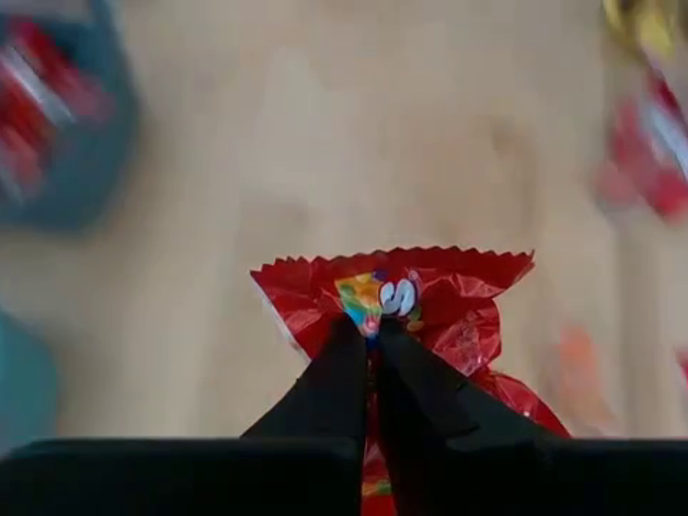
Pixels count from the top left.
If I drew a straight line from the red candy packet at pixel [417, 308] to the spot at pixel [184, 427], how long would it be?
approx. 19.4 cm
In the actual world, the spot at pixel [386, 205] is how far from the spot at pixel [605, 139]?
approx. 15.7 cm
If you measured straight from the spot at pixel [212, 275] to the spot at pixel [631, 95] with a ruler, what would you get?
approx. 30.7 cm
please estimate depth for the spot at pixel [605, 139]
approx. 31.3 cm
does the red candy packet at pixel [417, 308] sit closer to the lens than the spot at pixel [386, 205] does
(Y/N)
Y
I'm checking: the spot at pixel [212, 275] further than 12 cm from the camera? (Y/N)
Y
